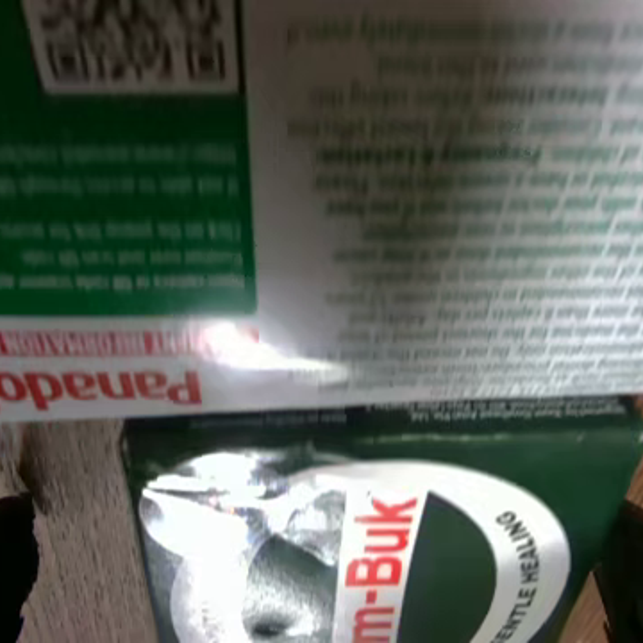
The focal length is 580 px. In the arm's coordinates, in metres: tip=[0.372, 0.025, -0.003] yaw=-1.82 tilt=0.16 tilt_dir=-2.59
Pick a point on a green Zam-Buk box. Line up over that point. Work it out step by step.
Green Zam-Buk box: pixel (377, 524)
Where the gripper would land: (310, 527)
Gap right in the image ≈ 0.008 m
Gap up in the image ≈ 0.016 m
Image right, in the arm's axes = (cos(yaw), sin(yaw)) = (cos(-1.82), sin(-1.82)) = (-0.247, -0.969)
Image up, in the arm's axes = (-sin(yaw), cos(yaw)) = (0.969, -0.247)
Move = gap right * image right + gap up * image up = 0.008 * (-0.247, -0.969) + 0.016 * (0.969, -0.247) = (0.014, -0.012) m
New position = tip + move = (0.372, 0.025) + (0.014, -0.012) = (0.386, 0.013) m
Length of the move = sqrt(0.014^2 + (-0.012)^2) = 0.018 m
Lined up already (within 0.02 m)? 0.018 < 0.02, so yes
